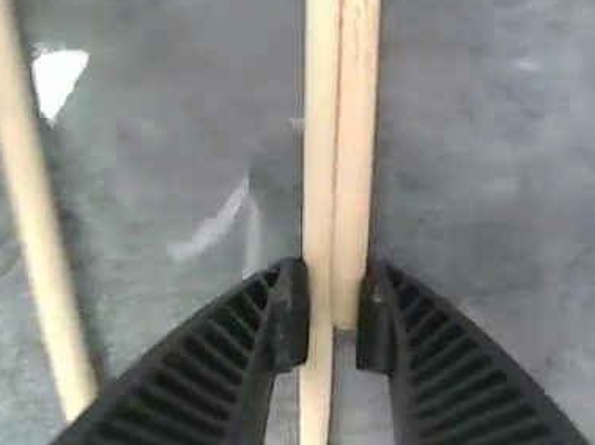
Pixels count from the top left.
Is the single chopstick at <7, 104> more distant from the camera than 0.22 m? True or false?
Answer: False.
How far off is point <106, 175> from whoever took this picture in metres?
Answer: 0.131 m.
Is it more than 0.052 m from the camera to point <183, 33>? True or false?
Answer: True.
Which one is farther, camera-wise: point <14, 397> or point <558, 321>?
Answer: Point <14, 397>.
What depth does the camera see point <206, 123> at in metres?
Answer: 0.124 m.
What distance separates point <238, 115> from the camera in metres?
Answer: 0.122 m.
Work out how far the single chopstick at <7, 104> is from point <238, 115>. [metres]
Answer: 0.038 m.
Is point <269, 282> less than 0.2 m away from where the picture was taken? True or false?
Answer: True.
